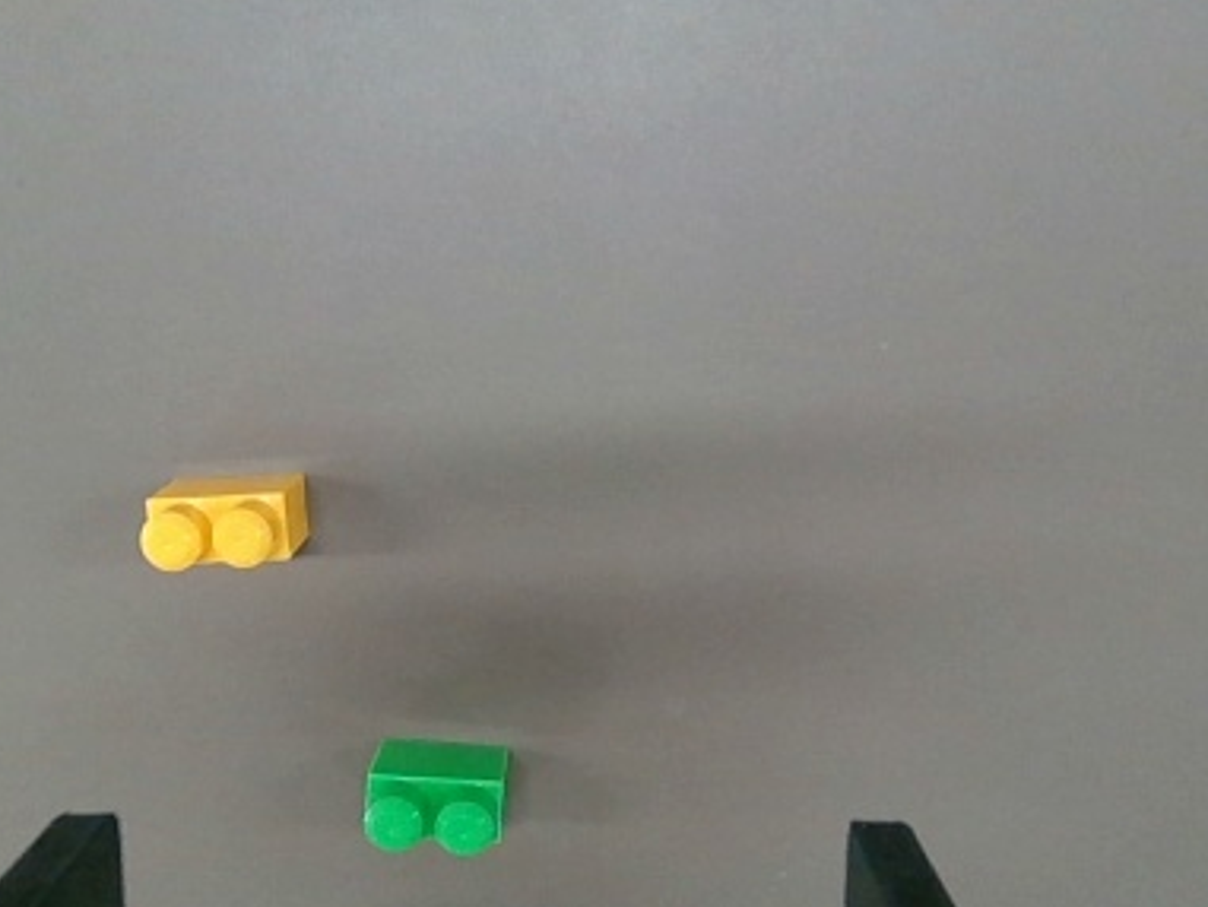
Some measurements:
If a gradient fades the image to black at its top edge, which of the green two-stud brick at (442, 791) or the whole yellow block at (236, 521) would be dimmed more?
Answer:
the whole yellow block
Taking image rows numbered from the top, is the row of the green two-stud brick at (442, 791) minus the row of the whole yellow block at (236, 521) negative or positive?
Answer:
positive
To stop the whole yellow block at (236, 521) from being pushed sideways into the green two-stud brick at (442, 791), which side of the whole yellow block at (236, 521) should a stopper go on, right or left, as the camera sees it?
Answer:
right
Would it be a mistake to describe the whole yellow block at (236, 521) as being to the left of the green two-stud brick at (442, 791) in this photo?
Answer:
no
